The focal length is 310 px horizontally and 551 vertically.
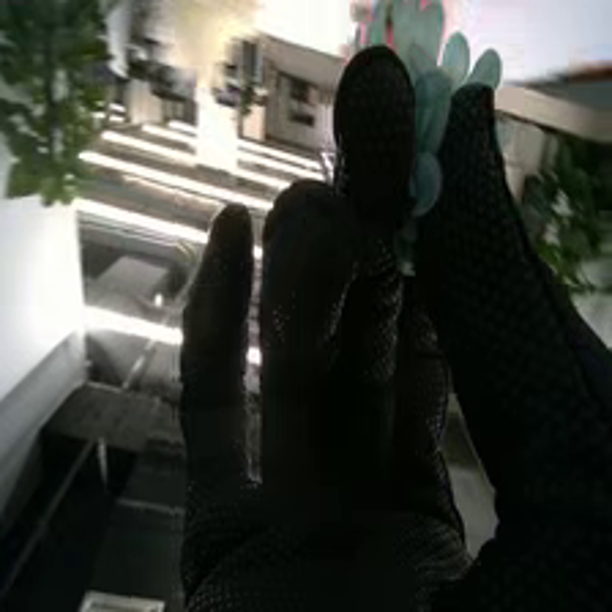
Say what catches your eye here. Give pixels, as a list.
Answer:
- blurred pale yellow flower (209,42)
- teal flower (433,116)

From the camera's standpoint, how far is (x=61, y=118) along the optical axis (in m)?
2.638
